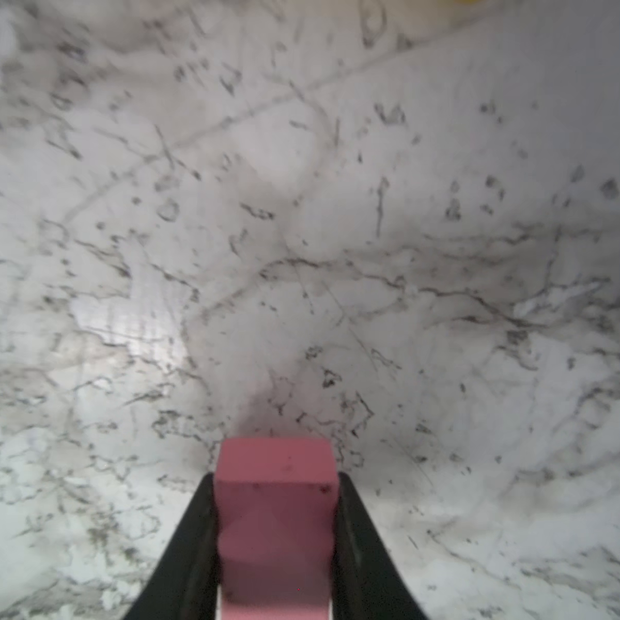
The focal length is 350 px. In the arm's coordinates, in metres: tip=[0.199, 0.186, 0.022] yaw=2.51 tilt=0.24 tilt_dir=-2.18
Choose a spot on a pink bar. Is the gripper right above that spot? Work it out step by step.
Pink bar: pixel (276, 483)
Spot straight below the gripper: (279, 500)
Error right in the image: about 0.000 m
Error up in the image: about 0.017 m
Image right, in the arm's axes = (cos(yaw), sin(yaw)) = (cos(2.51), sin(2.51)) = (-0.807, 0.590)
Image up, in the arm's axes = (-sin(yaw), cos(yaw)) = (-0.590, -0.807)
Move = error right * image right + error up * image up = 0.000 * (-0.807, 0.590) + 0.017 * (-0.590, -0.807) = (-0.010, -0.014) m
Goal = tip + move = (0.199, 0.186) + (-0.010, -0.014) = (0.189, 0.172) m
Length of the move = sqrt((-0.010)^2 + (-0.014)^2) = 0.017 m
Lined up (within 0.02 m)? 0.017 < 0.02, so yes
